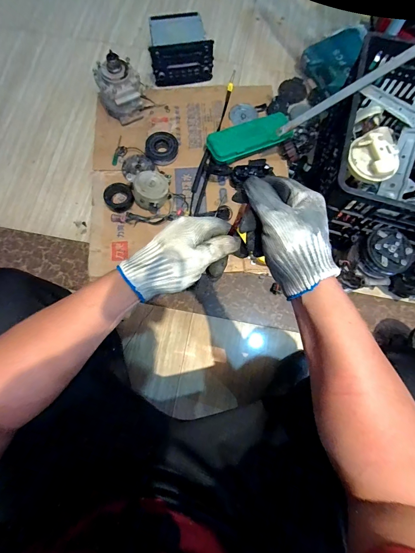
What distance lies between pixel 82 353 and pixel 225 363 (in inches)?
21.01

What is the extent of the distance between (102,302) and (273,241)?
0.187m

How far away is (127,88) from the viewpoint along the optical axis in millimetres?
903

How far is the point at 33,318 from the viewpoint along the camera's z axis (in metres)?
0.301

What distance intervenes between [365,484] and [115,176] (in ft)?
3.106

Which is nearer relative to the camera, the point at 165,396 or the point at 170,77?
the point at 165,396

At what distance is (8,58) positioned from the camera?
3.560 feet

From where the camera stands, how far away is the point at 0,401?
0.268 meters

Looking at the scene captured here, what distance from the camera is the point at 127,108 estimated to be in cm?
94.5

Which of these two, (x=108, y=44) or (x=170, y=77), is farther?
(x=108, y=44)

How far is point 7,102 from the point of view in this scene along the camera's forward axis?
102.8 centimetres

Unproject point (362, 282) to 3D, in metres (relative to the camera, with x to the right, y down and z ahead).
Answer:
(0.395, 0.014, 0.717)

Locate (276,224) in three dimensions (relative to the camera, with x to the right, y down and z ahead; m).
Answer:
(0.067, -0.050, 0.272)

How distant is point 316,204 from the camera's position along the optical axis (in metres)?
0.276

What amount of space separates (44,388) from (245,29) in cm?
144.3

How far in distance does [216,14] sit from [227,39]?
163 millimetres

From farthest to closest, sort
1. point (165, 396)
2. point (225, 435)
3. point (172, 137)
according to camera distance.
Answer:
point (172, 137), point (165, 396), point (225, 435)

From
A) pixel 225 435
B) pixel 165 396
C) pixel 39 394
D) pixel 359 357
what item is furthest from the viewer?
pixel 165 396

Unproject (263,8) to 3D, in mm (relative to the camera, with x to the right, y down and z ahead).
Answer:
(234, -1128, 1181)

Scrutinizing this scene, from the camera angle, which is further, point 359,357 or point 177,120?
point 177,120

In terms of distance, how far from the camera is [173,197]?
88.9 cm

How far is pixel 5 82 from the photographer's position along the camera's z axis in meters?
1.055

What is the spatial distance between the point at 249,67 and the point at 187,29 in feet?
0.848
